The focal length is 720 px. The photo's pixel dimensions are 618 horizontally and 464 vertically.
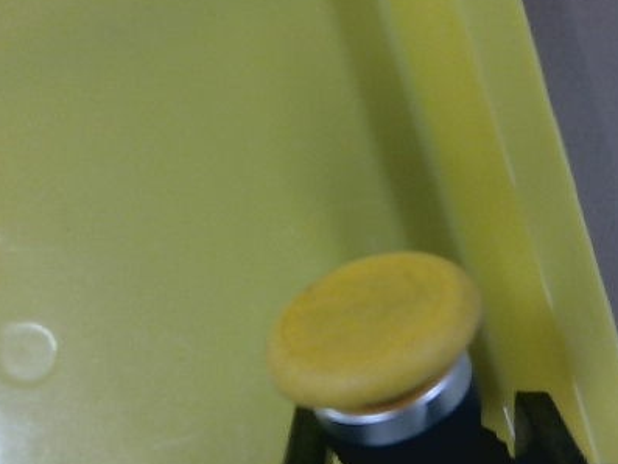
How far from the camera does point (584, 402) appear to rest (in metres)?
0.152

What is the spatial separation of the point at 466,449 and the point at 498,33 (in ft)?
0.261

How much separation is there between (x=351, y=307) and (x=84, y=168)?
78 millimetres

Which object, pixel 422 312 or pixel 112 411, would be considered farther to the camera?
pixel 112 411

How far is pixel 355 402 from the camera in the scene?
0.395 feet

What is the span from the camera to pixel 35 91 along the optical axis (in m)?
0.171

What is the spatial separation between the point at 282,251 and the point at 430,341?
64 millimetres

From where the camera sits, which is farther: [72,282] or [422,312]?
[72,282]

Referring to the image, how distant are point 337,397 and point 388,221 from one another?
0.065m

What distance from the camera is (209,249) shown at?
17.8cm

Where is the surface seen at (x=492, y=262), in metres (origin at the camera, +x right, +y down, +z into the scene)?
(0.042, 0.007, 0.165)

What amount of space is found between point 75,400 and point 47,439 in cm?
1.2

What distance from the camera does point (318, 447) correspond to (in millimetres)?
131

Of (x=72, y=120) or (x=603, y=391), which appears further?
(x=72, y=120)

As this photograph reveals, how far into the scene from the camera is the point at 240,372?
18.3cm

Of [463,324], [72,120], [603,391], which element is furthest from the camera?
[72,120]

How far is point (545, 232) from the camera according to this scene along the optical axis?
146 mm

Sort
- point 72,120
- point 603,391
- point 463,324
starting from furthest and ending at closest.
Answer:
point 72,120
point 603,391
point 463,324

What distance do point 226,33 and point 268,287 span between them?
6.2 centimetres

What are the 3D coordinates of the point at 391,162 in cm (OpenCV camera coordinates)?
(2.0, -1.7, 17.5)

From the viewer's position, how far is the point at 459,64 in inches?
5.84

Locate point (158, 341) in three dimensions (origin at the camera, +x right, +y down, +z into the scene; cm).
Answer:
(-3.6, 2.6, 18.2)

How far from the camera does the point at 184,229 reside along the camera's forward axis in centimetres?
17.7
